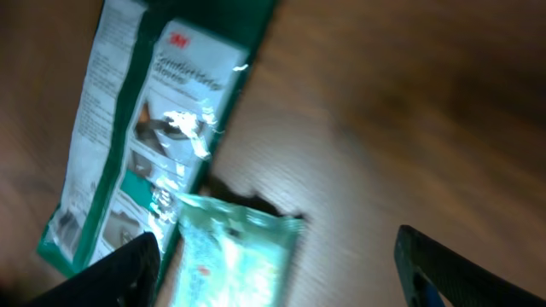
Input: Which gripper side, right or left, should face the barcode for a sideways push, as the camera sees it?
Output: left
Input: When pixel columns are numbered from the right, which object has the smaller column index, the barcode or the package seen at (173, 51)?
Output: the package
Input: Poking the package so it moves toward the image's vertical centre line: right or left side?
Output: left
